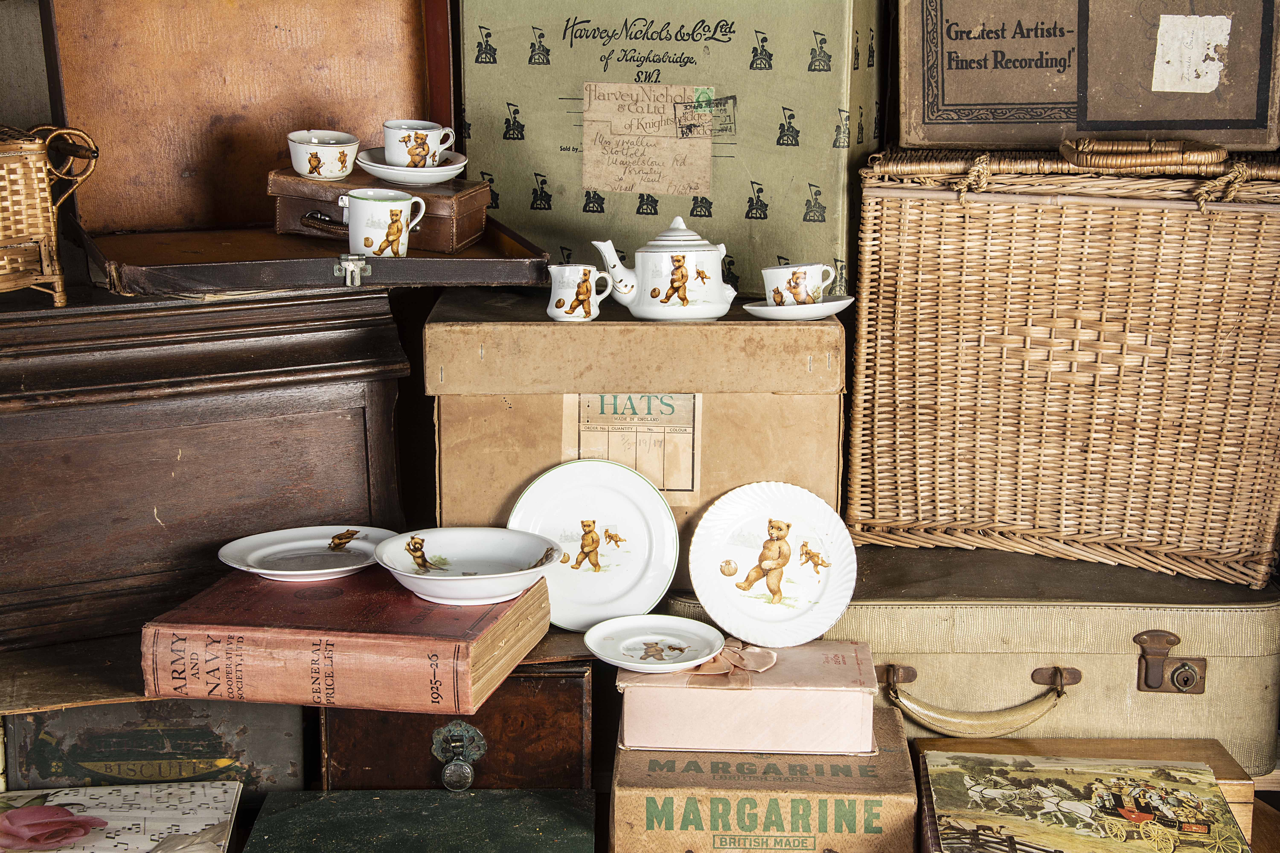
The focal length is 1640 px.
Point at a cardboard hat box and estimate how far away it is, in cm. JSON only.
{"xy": [626, 403], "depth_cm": 133.8}
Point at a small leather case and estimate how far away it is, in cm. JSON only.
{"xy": [328, 218], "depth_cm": 136.2}
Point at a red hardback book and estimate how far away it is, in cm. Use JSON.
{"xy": [338, 643], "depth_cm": 119.3}
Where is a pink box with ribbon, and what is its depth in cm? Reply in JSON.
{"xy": [757, 704], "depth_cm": 126.1}
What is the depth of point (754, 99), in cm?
139.6
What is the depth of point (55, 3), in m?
1.382
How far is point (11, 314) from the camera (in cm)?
124.0
